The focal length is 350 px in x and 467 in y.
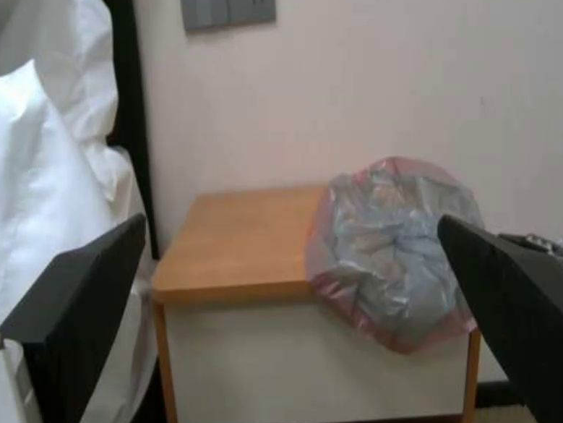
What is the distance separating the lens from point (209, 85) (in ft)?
2.217

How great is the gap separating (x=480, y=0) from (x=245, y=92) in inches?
17.63

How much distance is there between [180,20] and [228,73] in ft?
0.369

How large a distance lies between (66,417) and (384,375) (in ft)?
1.366

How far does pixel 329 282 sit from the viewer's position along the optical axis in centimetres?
37.1

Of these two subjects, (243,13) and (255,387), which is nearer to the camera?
(255,387)

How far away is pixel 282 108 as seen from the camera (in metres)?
0.692

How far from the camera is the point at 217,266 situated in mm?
428

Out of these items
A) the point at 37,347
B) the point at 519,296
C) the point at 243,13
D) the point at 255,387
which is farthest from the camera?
the point at 243,13

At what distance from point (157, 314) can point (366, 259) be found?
241 millimetres

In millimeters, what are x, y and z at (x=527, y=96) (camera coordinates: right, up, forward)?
(470, 165, 711)

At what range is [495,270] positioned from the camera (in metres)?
0.100

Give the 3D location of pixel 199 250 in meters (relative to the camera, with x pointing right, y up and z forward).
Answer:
(-0.112, -0.039, 0.472)

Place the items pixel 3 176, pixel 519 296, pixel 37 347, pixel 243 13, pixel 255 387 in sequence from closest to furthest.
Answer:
pixel 37 347
pixel 519 296
pixel 3 176
pixel 255 387
pixel 243 13

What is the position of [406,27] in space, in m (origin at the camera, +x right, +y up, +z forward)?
(0.229, 0.255, 0.675)

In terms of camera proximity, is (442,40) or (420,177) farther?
(442,40)

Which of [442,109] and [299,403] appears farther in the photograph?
[442,109]

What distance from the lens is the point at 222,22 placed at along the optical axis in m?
0.649

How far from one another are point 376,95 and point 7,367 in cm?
70.2

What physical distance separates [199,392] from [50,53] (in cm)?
39.7

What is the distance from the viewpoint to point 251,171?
715 mm

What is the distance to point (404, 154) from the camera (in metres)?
0.725

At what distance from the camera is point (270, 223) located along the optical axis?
0.550 metres
